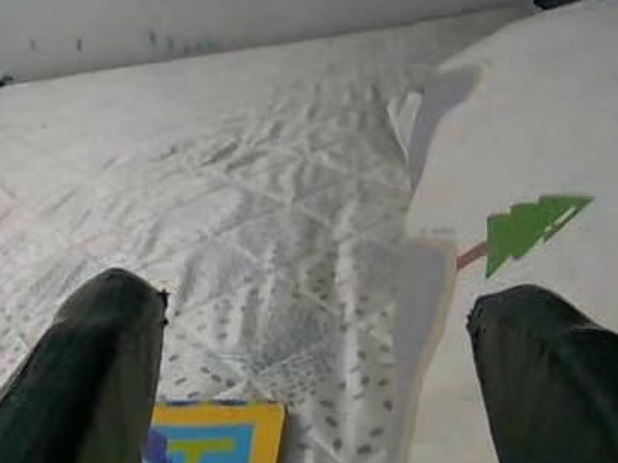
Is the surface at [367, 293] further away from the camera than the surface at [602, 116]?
yep

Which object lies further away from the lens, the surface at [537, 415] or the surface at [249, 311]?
the surface at [249, 311]

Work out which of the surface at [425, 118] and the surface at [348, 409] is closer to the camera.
the surface at [348, 409]

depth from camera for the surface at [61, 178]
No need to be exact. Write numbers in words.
eighty-one centimetres

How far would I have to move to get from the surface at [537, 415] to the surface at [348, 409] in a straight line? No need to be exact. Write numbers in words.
thirty centimetres

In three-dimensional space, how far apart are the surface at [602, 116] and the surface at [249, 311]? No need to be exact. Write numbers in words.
twenty-eight centimetres

